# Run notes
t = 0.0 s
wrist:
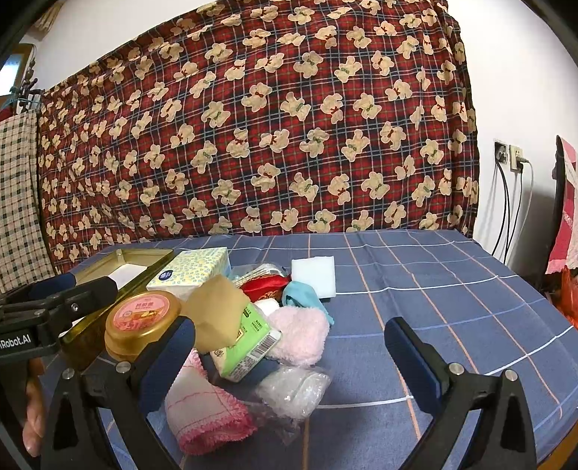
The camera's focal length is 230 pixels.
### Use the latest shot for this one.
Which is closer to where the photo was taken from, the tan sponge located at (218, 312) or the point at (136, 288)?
The tan sponge located at (218, 312).

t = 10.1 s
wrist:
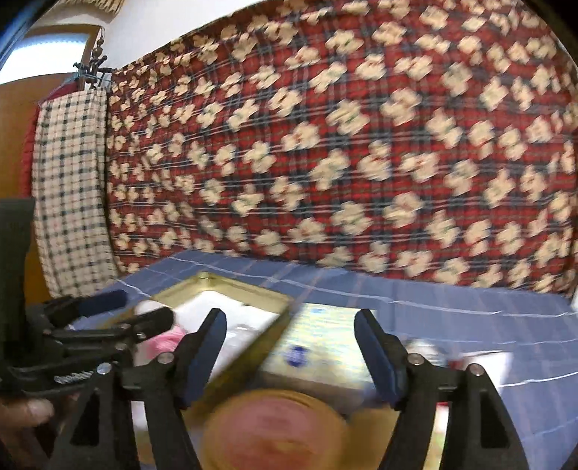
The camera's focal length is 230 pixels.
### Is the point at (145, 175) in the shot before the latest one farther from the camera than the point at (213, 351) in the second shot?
Yes.

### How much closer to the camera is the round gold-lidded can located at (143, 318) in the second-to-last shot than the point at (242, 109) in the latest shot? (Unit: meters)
0.275 meters.

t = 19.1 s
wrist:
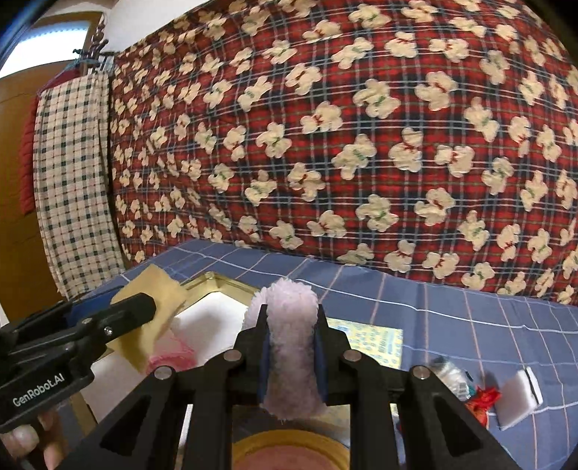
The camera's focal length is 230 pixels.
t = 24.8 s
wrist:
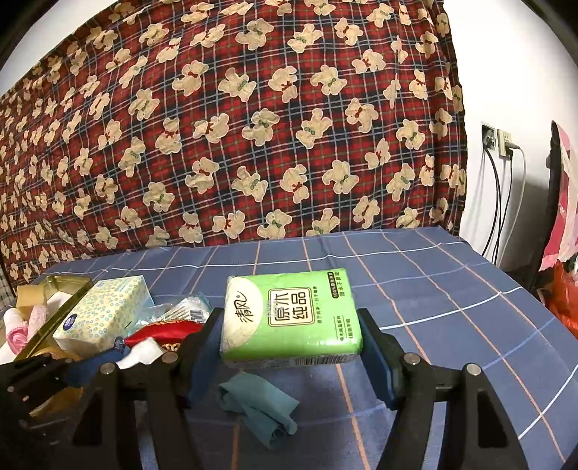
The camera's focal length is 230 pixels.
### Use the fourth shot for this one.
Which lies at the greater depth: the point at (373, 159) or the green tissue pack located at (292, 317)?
The point at (373, 159).

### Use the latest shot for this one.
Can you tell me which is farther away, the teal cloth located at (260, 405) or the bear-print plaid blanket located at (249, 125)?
The bear-print plaid blanket.

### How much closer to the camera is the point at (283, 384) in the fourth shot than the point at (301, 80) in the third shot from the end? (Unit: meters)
0.251 meters.

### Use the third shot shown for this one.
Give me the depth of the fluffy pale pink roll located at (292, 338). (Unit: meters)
Approx. 0.091 meters.

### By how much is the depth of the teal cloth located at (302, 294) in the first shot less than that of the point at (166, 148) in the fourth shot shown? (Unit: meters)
0.124 meters.

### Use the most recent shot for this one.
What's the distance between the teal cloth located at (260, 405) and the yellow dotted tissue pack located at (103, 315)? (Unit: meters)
Approx. 0.185 meters.

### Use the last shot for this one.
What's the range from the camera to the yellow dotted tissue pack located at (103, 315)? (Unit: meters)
Approx. 0.171 meters.

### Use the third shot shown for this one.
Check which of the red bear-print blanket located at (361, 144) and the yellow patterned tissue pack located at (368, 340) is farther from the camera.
The red bear-print blanket.

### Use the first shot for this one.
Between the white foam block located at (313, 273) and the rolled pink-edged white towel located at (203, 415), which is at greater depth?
The white foam block.

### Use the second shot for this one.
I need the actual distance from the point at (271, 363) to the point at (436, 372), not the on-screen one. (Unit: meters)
Approx. 0.165 meters.

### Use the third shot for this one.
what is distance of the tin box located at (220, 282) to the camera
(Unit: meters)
Approx. 0.357 meters.

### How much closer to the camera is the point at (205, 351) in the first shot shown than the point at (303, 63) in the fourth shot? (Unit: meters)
0.170 meters.

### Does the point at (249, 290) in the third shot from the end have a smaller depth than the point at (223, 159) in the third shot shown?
Yes.

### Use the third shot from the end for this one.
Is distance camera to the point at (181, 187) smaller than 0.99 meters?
Yes.

